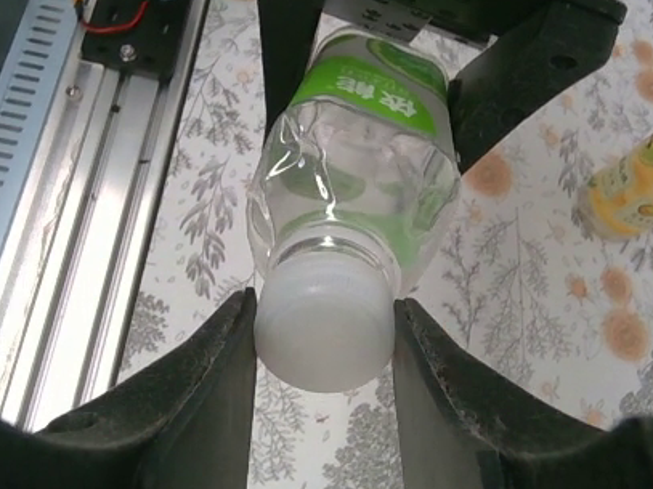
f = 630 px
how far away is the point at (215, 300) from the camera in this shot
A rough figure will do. 44 cm
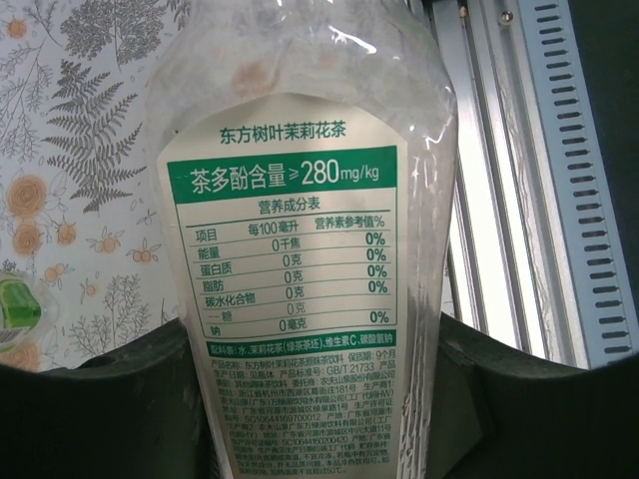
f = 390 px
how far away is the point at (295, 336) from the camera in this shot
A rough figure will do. 8 cm
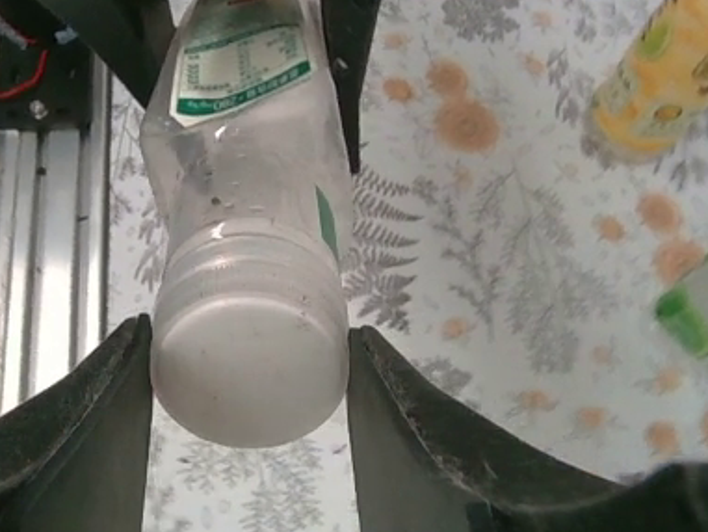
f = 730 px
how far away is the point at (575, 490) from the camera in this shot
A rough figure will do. 7 cm
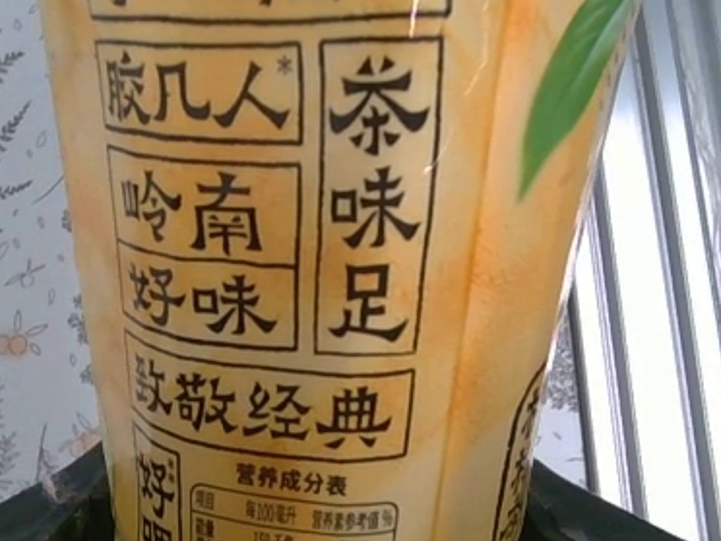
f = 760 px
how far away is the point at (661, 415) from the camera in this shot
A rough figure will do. 33 cm
